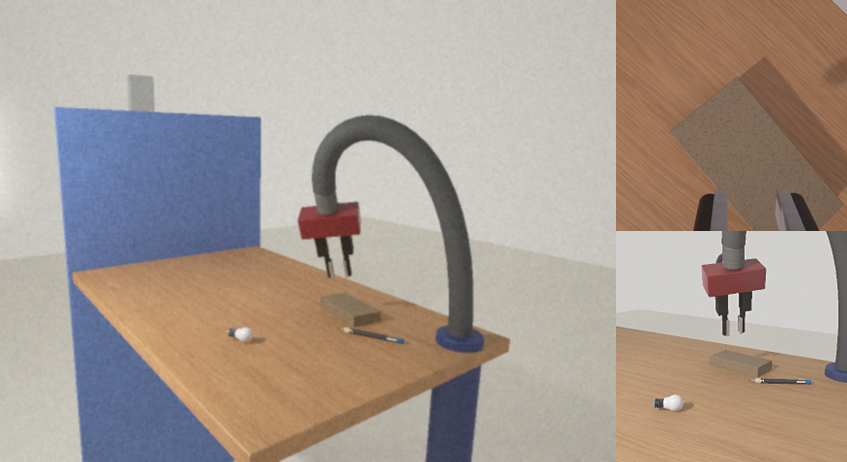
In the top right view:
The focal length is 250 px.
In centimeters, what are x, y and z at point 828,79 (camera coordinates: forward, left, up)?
(23.8, -9.4, 3.5)

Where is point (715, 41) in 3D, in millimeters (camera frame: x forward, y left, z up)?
(224, 15, 68)

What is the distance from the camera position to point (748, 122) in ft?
0.648

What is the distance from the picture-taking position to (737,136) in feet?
0.640

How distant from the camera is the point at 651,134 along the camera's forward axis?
8.22 inches

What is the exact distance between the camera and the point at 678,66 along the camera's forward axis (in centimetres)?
21.7

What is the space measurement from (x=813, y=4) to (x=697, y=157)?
7.36 inches

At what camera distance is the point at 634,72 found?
21.1cm

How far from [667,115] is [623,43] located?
0.073 metres

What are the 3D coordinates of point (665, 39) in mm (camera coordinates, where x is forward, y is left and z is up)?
(218, 59, 67)

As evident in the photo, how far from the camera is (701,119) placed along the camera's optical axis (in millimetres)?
192

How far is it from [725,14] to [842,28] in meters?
0.118

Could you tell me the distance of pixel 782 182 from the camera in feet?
0.647

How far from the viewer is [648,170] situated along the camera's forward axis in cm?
20.6

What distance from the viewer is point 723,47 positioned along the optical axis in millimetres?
225
